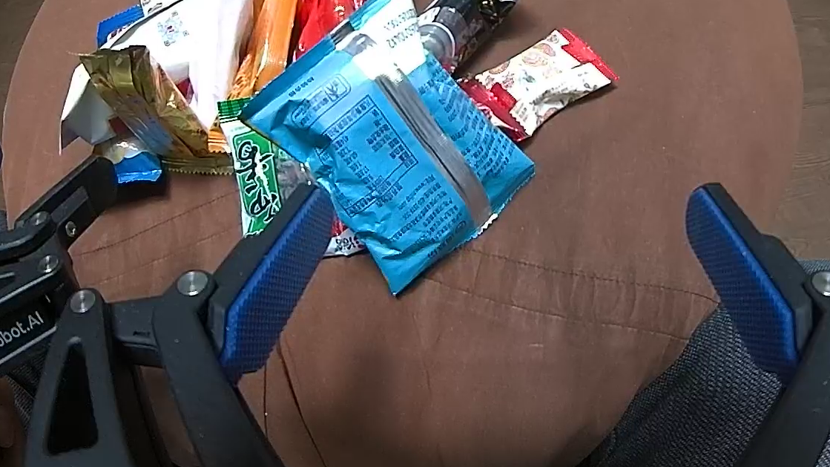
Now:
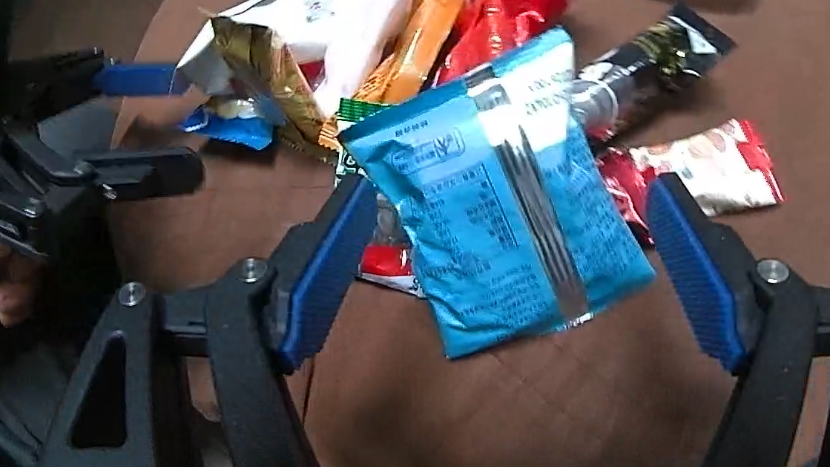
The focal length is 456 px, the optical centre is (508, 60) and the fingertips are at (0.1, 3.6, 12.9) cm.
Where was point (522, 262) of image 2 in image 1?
[425, 174]
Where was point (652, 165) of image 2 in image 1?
[498, 82]
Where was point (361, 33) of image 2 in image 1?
[217, 43]
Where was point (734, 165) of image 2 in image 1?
[567, 64]
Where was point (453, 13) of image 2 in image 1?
[293, 4]
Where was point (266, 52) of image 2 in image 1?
[147, 72]
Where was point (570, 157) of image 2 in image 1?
[433, 76]
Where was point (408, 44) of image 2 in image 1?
[262, 40]
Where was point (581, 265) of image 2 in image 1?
[472, 164]
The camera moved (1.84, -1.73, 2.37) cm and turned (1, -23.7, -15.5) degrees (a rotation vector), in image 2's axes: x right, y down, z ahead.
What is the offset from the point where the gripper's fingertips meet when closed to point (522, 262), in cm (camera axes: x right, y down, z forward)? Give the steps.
In image 1: (425, 174)
Lens distortion: too large to triangulate
Estimated depth ~ 11.9 cm
Right of the camera ~ 0.4 cm
Down from the camera ~ 5.7 cm
From the fingertips = (right, down, depth) - fingertips = (0.4, 5.7, 11.9) - (0.1, 3.6, 12.9) = (0.3, 2.1, -1.0) cm
If I closed now, would that point be between the fingertips? maybe
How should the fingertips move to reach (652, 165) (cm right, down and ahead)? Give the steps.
In image 1: (498, 82)
Lens distortion: too large to triangulate
Estimated depth ~ 15.7 cm
Right of the camera ~ 5.2 cm
Down from the camera ~ 3.8 cm
From the fingertips = (right, down, depth) - fingertips = (5.2, 3.8, 15.7) - (0.1, 3.6, 12.9) = (5.1, 0.2, 2.8) cm
If I closed now, would that point be between the fingertips? no
